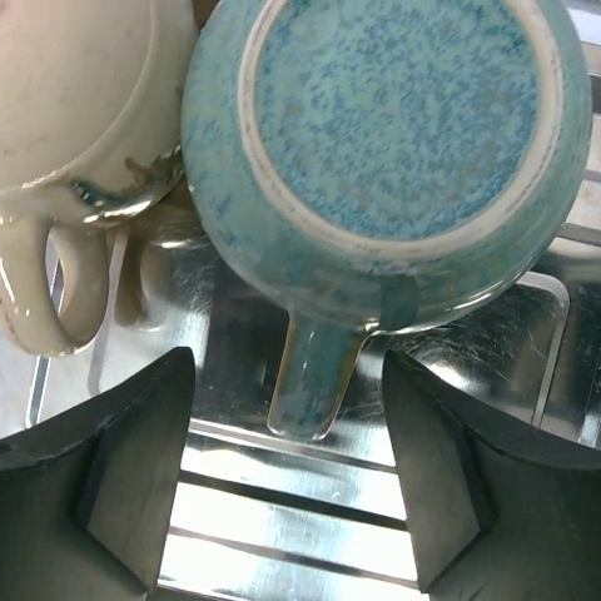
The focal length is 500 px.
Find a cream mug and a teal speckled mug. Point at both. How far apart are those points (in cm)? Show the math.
Cream mug: at (40, 107), depth ≈ 11.5 cm
Teal speckled mug: at (385, 150), depth ≈ 11.0 cm
Offset in the image plane ≈ 8.1 cm
Depth offset = 11.5 − 11.0 = 0.5 cm
Total distance = √(offset in the image plane² + depth offset²) = √(8.1² + 0.5²) = 8.1 cm
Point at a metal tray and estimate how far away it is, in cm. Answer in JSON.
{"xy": [585, 351], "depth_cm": 19.1}
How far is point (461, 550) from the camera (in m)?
0.08
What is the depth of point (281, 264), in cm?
11.5
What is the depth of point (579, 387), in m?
0.19
